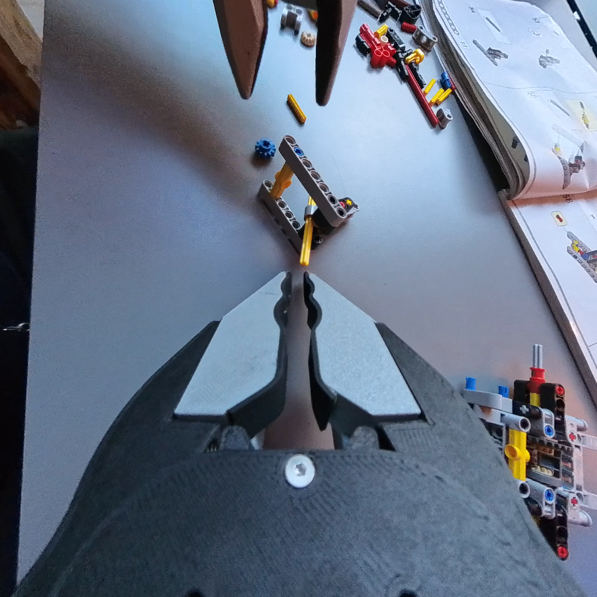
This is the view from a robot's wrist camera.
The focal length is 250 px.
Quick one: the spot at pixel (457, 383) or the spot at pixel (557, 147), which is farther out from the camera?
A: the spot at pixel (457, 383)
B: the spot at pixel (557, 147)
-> B
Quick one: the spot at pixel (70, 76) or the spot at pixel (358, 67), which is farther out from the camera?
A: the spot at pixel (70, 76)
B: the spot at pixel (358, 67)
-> B
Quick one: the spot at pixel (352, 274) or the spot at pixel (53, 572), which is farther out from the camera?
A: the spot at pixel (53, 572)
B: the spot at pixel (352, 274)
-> B
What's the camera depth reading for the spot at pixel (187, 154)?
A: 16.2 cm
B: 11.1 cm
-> A
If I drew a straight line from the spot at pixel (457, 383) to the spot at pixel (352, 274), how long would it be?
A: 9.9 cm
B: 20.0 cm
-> A
